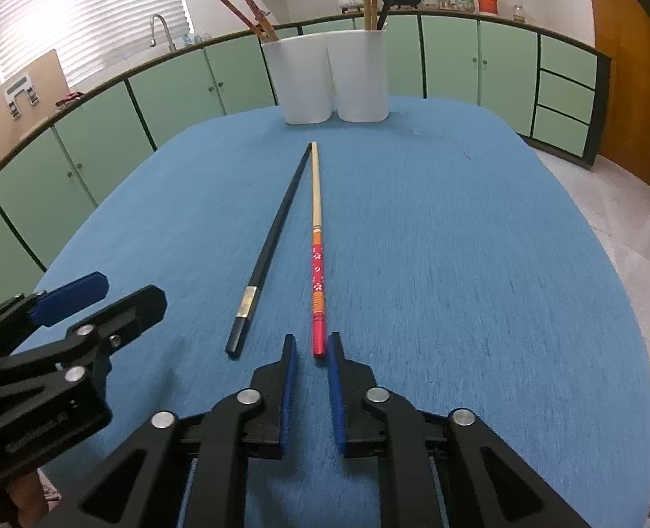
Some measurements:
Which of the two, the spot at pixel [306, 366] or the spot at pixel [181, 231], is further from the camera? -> the spot at pixel [181, 231]
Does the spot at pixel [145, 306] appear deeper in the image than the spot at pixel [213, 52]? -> no
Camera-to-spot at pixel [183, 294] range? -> about 6.4 inches
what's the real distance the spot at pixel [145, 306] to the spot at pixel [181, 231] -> about 4.8 inches
